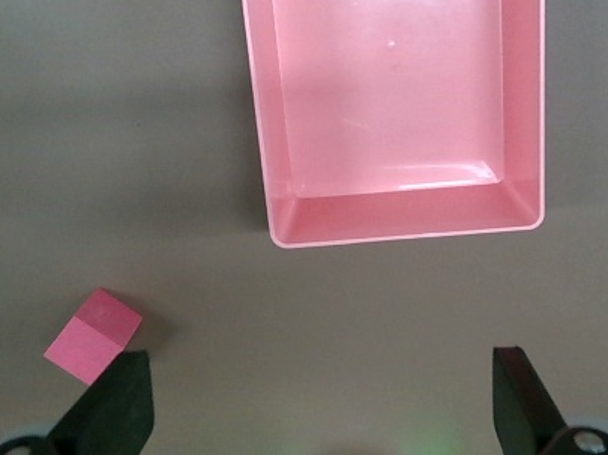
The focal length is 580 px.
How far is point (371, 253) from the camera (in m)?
0.617
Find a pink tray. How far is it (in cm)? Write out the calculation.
Position in the image: (388, 227)
Edge pixels: (248, 53), (544, 29)
Apparent span = √((544 - 248)² + (53 - 29)²) = 297 px
Actual span ≈ 24.2 cm
Distance from the camera = focal length · actual span / apparent span = 580 · 24.2 / 297 = 47.3 cm
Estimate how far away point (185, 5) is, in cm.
55.2
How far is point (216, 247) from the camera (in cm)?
61.5
